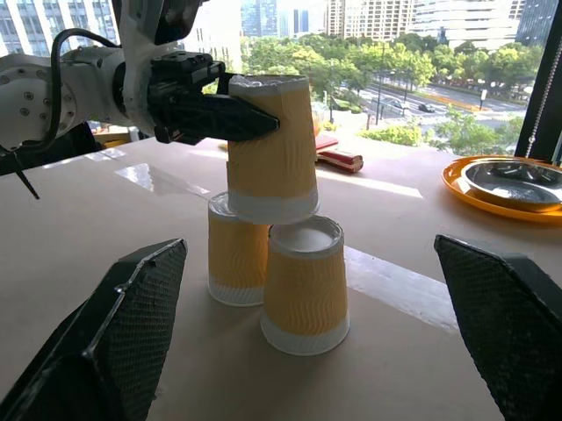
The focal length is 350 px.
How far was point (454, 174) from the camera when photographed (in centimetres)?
52.9

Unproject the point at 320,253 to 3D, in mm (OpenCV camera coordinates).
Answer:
(30, 29, 237)

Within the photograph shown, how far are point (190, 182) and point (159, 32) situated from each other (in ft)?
1.118

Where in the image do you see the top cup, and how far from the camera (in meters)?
(270, 146), 0.227 meters

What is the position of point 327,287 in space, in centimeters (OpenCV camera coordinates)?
(3.6, 5.4, 24.7)

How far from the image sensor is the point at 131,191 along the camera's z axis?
54.5 centimetres

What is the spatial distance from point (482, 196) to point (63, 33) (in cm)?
48.3

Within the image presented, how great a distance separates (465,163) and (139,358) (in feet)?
1.950

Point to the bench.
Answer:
(421, 352)

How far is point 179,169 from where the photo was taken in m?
0.619

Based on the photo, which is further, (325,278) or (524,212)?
(524,212)

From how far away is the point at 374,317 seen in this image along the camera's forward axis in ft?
0.934

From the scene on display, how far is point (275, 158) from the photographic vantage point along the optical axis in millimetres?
229

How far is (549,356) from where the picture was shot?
6.1cm

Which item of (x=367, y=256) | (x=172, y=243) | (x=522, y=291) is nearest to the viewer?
(x=522, y=291)

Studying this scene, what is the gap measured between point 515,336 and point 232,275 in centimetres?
25.3

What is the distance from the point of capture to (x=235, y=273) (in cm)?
30.2

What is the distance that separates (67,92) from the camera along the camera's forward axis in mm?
265

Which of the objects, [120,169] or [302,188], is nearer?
[302,188]
